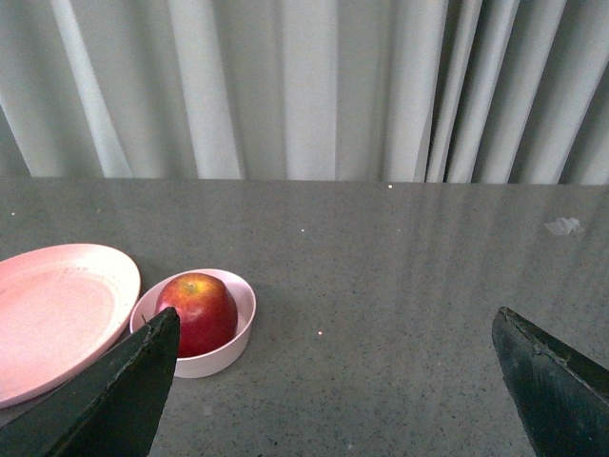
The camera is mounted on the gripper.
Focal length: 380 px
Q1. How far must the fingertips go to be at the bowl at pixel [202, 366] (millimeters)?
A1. 287

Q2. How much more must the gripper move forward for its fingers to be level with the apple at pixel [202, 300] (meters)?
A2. 0.194

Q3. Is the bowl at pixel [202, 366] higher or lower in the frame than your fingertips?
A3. lower

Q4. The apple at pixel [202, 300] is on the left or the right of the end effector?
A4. left

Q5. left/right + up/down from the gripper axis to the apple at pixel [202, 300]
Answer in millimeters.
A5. left by 103 and down by 159

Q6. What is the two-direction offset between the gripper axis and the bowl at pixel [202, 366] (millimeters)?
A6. left by 103 and down by 211

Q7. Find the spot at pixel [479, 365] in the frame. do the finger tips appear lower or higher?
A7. higher

